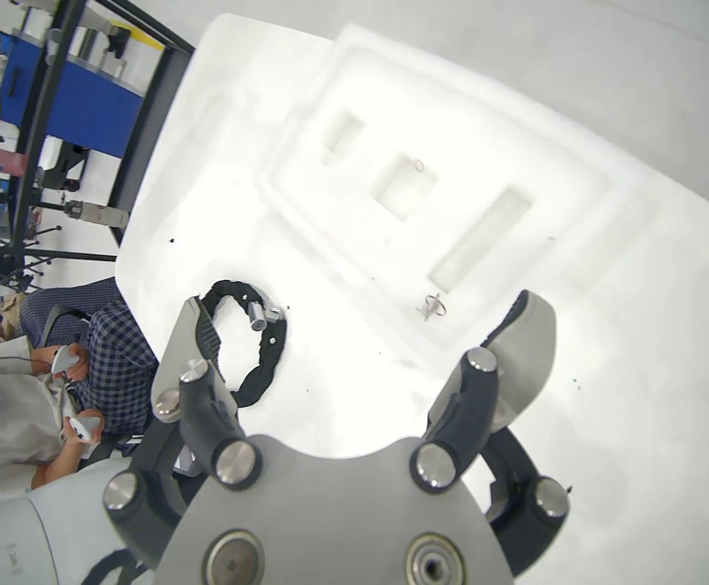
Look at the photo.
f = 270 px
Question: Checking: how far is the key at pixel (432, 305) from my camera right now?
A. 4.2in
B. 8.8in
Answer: B

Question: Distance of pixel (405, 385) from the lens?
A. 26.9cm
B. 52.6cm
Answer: A

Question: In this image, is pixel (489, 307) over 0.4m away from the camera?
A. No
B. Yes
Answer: A

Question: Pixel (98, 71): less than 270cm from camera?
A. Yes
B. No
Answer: A

